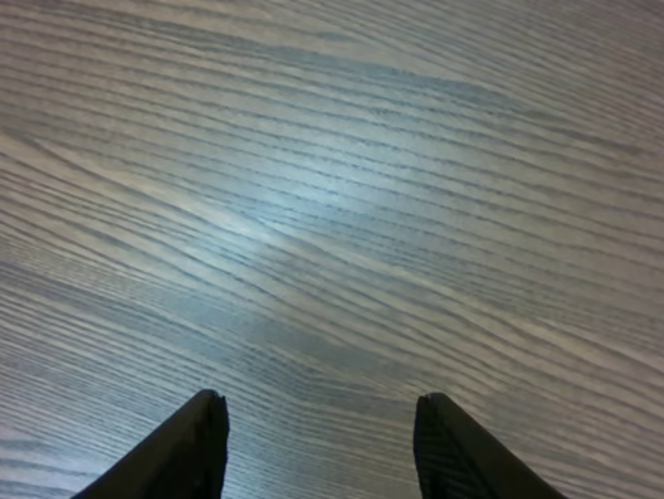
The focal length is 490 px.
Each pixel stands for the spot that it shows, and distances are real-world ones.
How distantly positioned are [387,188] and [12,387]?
0.245m

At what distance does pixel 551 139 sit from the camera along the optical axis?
294 mm

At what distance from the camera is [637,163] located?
0.980 feet

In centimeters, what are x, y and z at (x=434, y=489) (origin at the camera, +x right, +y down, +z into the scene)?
(1.8, 4.2, 8.6)

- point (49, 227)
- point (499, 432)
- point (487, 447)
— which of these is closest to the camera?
point (487, 447)

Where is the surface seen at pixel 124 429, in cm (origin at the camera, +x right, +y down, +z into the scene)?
(-12.0, 10.4, 27.7)

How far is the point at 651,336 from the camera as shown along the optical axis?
0.986 feet

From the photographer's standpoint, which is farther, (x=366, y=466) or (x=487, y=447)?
(x=366, y=466)

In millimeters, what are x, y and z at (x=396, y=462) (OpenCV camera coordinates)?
(38, 126, 290)

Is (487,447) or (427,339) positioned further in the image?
(427,339)

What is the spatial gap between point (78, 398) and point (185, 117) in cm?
17.4

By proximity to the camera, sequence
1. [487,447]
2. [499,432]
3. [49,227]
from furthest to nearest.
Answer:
[499,432] > [49,227] > [487,447]

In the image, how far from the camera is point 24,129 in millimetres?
271

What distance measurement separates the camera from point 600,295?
298 mm

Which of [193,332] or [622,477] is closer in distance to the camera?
[193,332]

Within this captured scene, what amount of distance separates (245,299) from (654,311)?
0.249 meters

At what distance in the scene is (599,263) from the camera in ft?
0.976

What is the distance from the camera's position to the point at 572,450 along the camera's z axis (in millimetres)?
298

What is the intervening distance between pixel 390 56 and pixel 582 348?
0.693ft

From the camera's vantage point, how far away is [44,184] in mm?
272

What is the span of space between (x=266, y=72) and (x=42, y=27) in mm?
132

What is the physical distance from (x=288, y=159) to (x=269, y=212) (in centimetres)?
3.3

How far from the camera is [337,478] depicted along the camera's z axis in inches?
11.30
